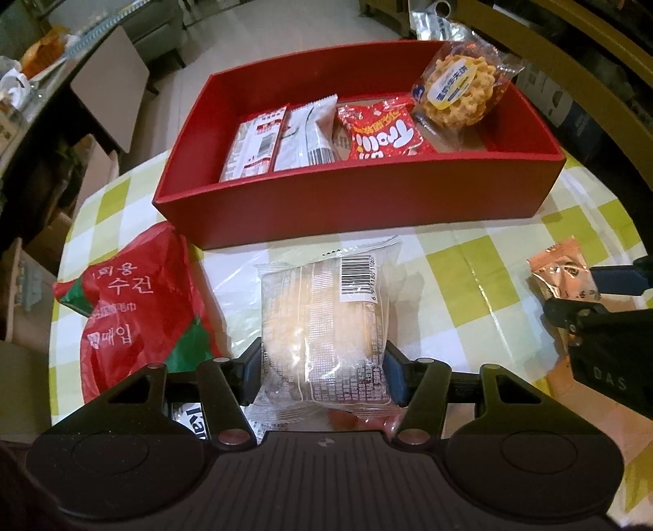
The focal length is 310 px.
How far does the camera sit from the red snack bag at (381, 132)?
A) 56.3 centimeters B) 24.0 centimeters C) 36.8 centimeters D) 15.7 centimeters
B)
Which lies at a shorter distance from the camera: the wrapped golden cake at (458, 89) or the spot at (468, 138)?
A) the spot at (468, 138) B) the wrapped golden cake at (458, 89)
B)
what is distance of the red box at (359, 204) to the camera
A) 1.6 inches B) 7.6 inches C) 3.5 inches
B)
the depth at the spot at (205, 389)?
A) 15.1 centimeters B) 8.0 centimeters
B)
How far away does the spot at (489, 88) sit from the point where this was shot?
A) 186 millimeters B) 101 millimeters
A)
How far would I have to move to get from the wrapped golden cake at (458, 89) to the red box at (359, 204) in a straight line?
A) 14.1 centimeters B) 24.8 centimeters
A)
